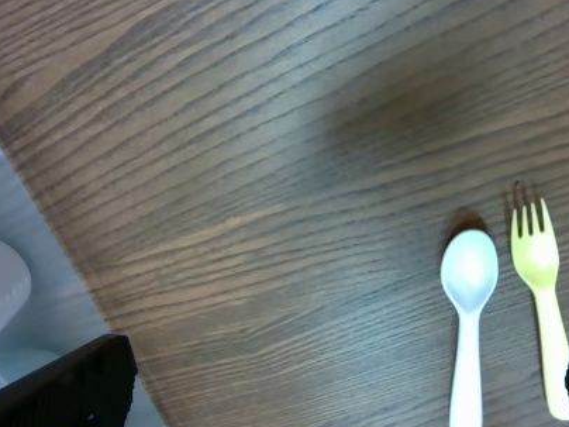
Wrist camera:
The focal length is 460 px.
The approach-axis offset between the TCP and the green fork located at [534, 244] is 15.1 cm.
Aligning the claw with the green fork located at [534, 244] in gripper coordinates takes 10.7 cm to the right and 6.2 cm down.
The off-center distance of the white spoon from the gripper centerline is 7.1 cm to the right.
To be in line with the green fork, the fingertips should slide 10.7 cm to the right.
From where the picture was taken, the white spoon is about 25.8 cm away.
